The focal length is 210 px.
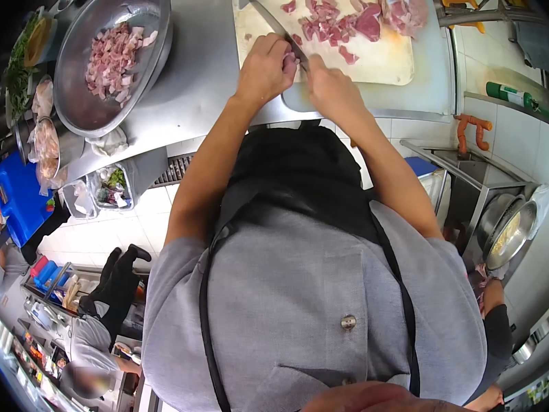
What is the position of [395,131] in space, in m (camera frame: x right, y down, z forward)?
(0.823, -0.520, 1.208)

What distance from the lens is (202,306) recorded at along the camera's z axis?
0.17 m

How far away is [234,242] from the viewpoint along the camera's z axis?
0.22 m

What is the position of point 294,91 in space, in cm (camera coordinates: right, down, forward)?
(3.6, -21.4, 35.1)

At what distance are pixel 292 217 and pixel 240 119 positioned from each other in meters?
0.18

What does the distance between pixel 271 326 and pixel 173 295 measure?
0.11 m

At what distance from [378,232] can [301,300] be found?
112 millimetres

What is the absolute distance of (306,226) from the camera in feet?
0.69

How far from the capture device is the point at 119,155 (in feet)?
1.41

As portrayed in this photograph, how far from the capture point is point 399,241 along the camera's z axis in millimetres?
204

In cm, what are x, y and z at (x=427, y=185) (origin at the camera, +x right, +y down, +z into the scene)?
(88.8, -12.4, 98.4)

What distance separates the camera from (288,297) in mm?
159

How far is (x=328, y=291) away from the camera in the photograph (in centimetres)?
15.7

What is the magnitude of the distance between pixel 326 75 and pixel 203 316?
33.6 centimetres

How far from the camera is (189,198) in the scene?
288 mm

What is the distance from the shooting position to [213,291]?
0.574 feet
